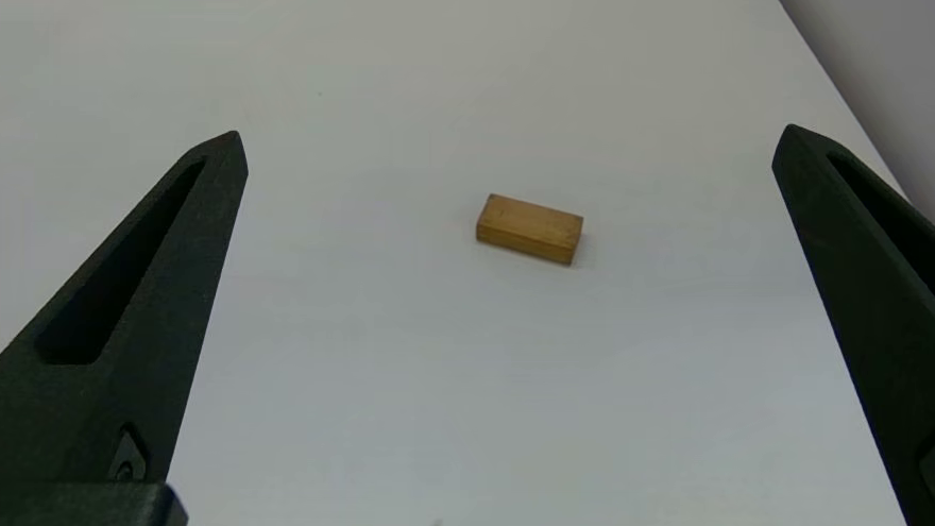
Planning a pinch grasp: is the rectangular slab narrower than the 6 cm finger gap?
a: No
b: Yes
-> b
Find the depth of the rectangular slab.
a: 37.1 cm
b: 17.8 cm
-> a
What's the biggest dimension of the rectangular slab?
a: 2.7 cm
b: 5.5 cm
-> b
